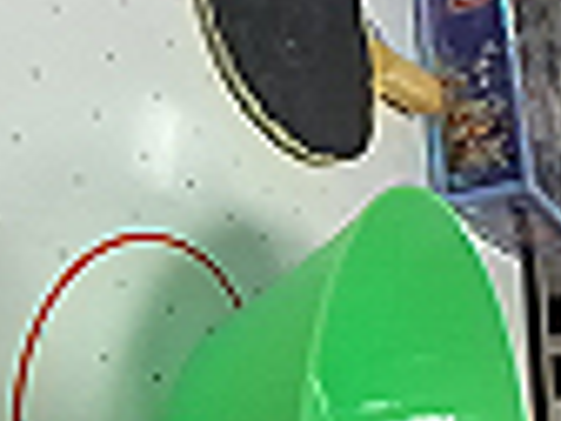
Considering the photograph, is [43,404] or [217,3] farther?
[217,3]

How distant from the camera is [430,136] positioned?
0.473 m

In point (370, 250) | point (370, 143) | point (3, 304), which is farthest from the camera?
point (370, 143)

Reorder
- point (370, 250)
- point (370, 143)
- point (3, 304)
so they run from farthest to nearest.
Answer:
point (370, 143) > point (370, 250) > point (3, 304)

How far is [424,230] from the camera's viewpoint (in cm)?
25.2

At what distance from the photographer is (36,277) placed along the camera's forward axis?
6.47 inches

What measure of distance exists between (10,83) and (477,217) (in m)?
0.415

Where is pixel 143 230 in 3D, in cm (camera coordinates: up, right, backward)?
(-0.7, -4.7, -20.6)

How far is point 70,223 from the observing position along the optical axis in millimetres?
179

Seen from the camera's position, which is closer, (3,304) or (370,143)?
(3,304)

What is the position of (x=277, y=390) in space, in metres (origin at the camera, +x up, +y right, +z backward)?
(-0.044, -0.001, -0.148)

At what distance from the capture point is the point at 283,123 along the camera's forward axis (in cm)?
28.5

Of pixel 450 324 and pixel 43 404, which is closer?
pixel 43 404

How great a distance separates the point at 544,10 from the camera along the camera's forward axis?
0.627 metres

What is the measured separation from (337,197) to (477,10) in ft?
0.762

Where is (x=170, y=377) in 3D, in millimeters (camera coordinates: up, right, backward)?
(-58, -38, -203)

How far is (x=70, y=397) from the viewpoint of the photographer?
167mm

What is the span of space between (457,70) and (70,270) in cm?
38.1

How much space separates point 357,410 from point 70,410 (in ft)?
0.518

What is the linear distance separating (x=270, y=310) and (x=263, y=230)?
0.319ft

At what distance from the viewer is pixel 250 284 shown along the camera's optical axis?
0.253 meters

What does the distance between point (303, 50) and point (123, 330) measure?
18.2 cm

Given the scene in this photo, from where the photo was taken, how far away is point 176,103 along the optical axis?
0.235 m
